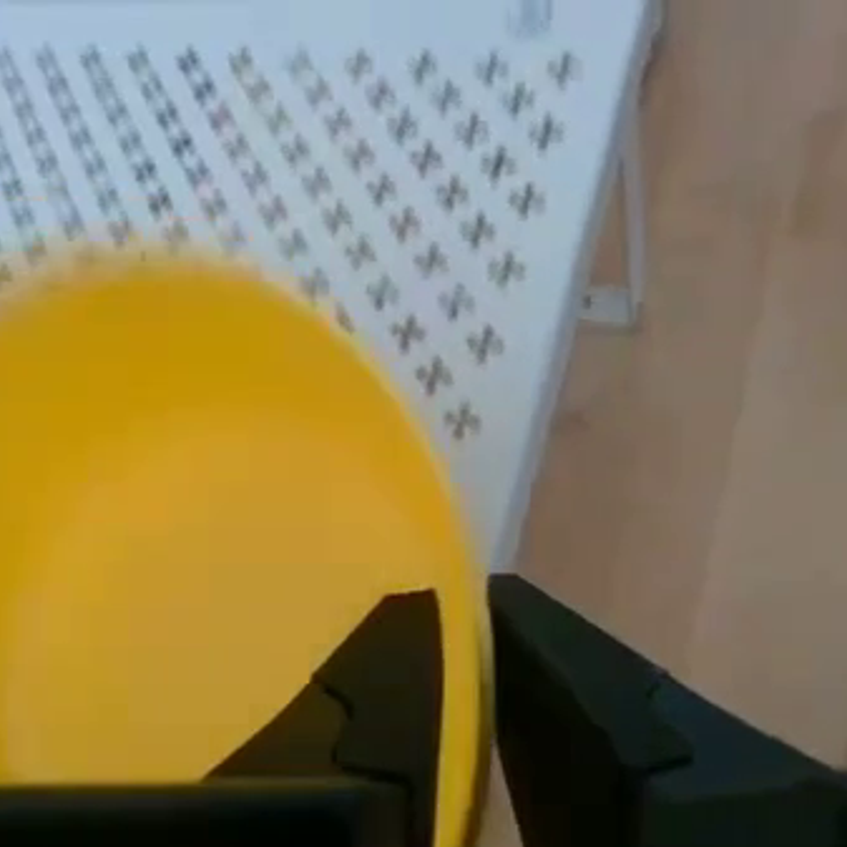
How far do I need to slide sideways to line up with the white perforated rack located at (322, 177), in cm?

2.2 centimeters left

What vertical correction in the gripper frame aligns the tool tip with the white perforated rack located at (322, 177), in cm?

5.3 centimeters up

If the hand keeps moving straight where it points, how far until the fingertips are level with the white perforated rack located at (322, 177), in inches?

3.7 inches

